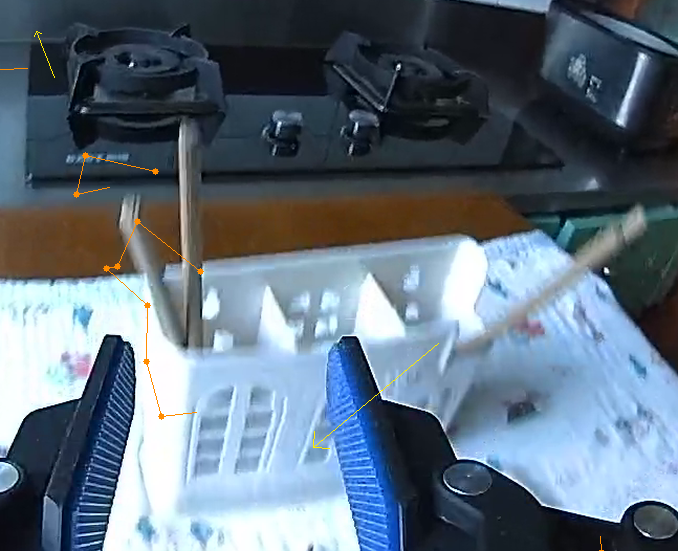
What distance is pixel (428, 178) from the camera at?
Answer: 81.4 cm
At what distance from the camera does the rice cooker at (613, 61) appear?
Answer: 97.7 cm
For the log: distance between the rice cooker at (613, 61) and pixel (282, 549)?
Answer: 94.4 cm
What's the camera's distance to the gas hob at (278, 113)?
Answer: 78.6 cm
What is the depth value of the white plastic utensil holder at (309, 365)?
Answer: 29.5 cm
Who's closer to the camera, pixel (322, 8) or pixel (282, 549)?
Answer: pixel (282, 549)
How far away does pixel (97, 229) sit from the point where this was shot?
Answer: 55.9 cm
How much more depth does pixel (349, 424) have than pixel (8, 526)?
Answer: 3.4 cm
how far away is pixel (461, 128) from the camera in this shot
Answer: 96.5 cm
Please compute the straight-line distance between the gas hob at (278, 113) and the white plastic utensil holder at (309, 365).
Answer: 55.1 cm
